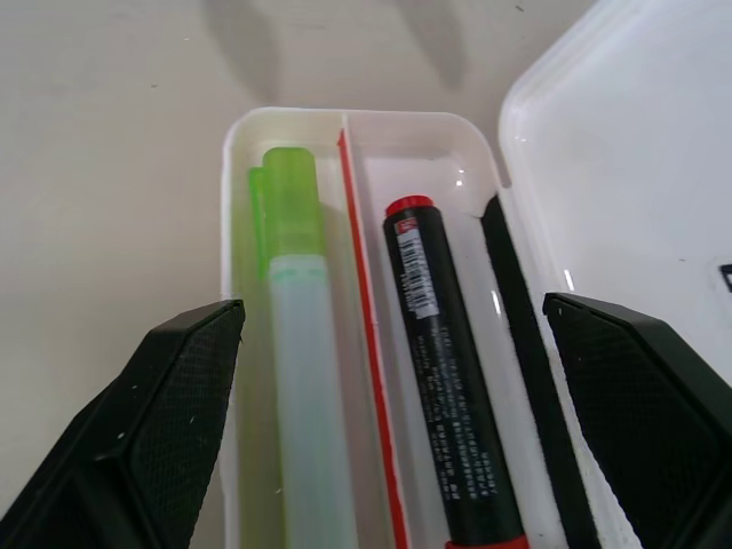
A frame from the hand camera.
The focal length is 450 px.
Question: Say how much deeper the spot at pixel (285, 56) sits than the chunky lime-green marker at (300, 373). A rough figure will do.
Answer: Approx. 68mm

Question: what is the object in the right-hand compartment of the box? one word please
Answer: marker

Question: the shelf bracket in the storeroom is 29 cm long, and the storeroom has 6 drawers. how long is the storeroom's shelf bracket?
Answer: the shelf bracket is 29 cm long.

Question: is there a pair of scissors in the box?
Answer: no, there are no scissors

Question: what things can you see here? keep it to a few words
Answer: two markers, a white divided box, black gripper fingers

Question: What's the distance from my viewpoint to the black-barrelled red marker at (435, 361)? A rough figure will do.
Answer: Approx. 120mm

